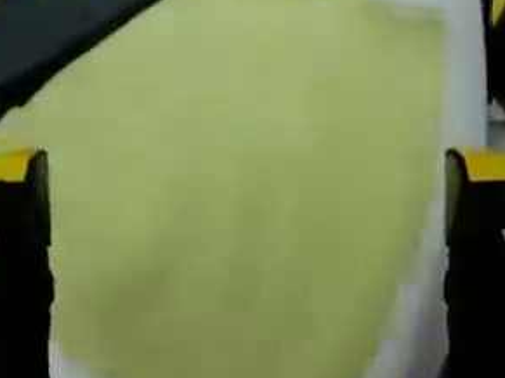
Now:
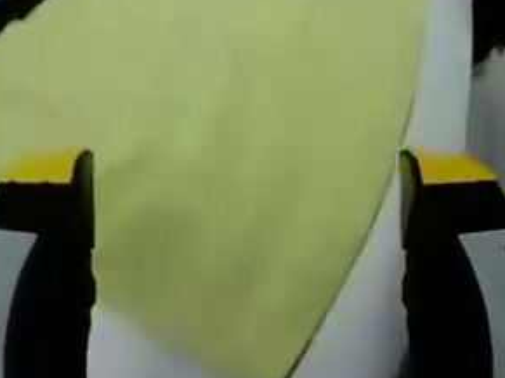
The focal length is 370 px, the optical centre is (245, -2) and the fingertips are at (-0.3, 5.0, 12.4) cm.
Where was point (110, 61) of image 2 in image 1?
[119, 165]
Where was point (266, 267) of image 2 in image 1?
[283, 363]
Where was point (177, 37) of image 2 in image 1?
[189, 139]
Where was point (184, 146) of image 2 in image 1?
[198, 251]
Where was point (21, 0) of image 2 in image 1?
[22, 84]
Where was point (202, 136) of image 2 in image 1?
[215, 241]
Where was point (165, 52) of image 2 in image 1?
[177, 157]
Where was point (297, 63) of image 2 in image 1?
[313, 169]
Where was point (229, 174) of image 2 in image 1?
[245, 280]
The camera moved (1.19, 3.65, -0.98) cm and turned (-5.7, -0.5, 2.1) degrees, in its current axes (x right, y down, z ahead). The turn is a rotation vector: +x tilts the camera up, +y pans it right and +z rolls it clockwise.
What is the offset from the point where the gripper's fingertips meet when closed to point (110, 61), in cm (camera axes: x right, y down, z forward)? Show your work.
Same point in image 1: (119, 165)
Lens distortion: too large to triangulate
Depth by eye ≈ 18.9 cm
Right of the camera ≈ -7.3 cm
Down from the camera ≈ 3.4 cm
From the fingertips = (right, down, depth) − fingertips = (-7.3, 3.4, 18.9) − (-0.3, 5.0, 12.4) = (-7.0, -1.6, 6.5) cm
If I closed now, would that point be between the fingertips? no
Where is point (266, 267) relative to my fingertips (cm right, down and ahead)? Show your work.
Same point in image 1: (283, 363)
Lens distortion: too large to triangulate
Depth by eye ≈ 11.5 cm
Right of the camera ≈ 0.8 cm
Down from the camera ≈ 10.5 cm
From the fingertips = (right, down, depth) − fingertips = (0.8, 10.5, 11.5) − (-0.3, 5.0, 12.4) = (1.1, 5.5, -0.9) cm
If I closed now, would that point be between the fingertips? no
